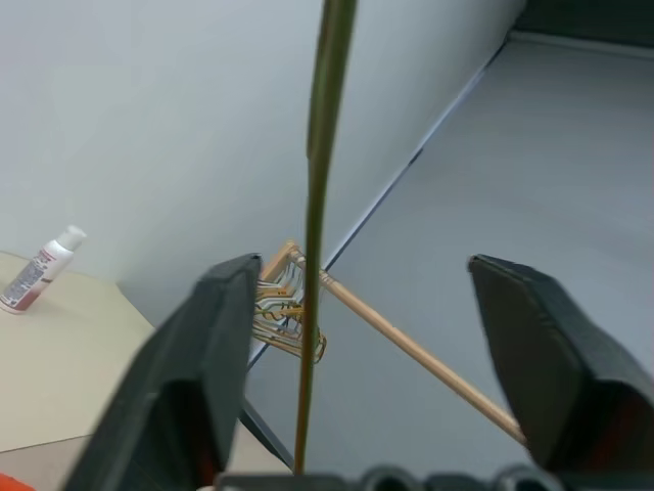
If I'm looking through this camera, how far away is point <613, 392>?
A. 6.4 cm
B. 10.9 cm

A

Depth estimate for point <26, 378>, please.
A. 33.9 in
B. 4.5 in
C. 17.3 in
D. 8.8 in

C

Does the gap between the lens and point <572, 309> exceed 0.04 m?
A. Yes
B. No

A

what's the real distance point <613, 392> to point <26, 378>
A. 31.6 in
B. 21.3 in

B

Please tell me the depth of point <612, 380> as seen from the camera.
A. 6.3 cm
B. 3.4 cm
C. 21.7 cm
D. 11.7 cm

A

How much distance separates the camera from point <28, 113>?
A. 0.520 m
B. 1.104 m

A

